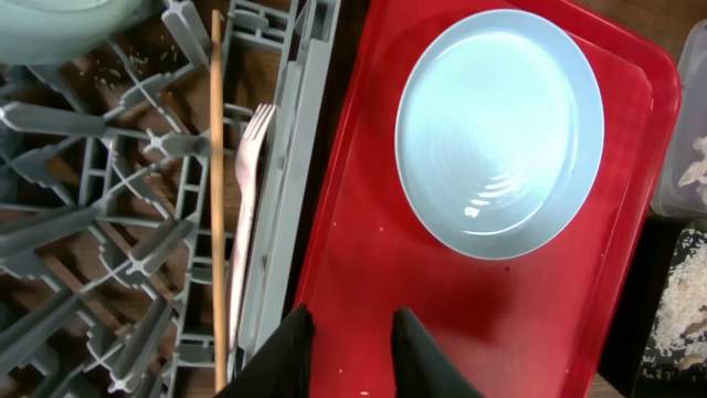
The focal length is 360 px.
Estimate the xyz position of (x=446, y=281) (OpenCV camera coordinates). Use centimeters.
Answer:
(7.7, 6.7, 29.6)

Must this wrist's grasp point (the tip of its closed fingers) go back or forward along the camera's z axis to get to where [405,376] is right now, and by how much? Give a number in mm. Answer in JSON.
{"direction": "back", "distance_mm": 22}

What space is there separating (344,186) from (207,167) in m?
0.093

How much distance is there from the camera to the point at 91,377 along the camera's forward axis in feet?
0.763

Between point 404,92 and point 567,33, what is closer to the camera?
point 404,92

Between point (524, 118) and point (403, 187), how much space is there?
121mm

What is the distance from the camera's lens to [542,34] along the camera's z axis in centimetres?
28.0

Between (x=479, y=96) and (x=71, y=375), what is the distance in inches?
13.20

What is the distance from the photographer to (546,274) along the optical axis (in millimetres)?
324

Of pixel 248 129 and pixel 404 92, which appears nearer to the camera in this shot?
pixel 248 129

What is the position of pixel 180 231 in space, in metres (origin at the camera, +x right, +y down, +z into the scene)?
(-0.098, 0.018, 0.202)

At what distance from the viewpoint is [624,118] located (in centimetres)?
32.5

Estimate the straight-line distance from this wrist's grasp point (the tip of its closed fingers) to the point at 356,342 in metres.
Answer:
0.201

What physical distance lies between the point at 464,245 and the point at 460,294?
4.7 centimetres

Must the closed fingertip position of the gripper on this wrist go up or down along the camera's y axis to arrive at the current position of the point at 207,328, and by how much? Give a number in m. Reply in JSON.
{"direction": "down", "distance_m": 0.052}

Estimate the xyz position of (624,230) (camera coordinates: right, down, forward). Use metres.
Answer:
(0.256, 0.029, 0.336)

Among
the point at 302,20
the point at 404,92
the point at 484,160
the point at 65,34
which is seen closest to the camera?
the point at 65,34

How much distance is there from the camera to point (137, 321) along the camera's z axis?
23.8cm

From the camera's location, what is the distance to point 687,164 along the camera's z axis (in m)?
0.335

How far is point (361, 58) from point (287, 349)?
22.3 cm

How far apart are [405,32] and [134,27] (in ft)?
0.577

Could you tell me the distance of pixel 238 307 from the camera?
222mm

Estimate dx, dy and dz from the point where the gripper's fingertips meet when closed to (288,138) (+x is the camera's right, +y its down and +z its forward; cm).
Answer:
(-2.9, -6.2, 6.9)

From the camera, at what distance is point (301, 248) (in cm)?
25.8

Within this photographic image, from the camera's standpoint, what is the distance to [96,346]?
0.206 meters

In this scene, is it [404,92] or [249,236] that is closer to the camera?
[249,236]

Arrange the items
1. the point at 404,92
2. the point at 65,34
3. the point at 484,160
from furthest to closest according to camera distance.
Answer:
the point at 484,160, the point at 404,92, the point at 65,34
